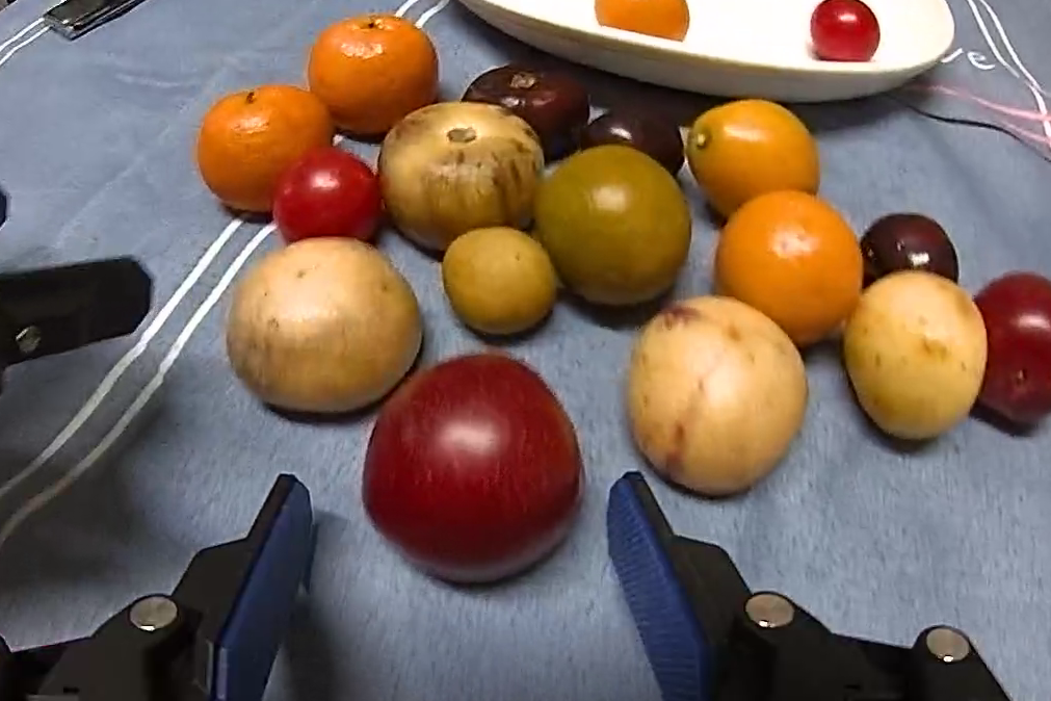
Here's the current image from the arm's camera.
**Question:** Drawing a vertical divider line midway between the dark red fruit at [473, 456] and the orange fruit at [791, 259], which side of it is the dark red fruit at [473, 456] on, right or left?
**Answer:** left

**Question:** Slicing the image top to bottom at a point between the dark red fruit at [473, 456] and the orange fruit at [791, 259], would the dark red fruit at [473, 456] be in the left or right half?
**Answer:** left

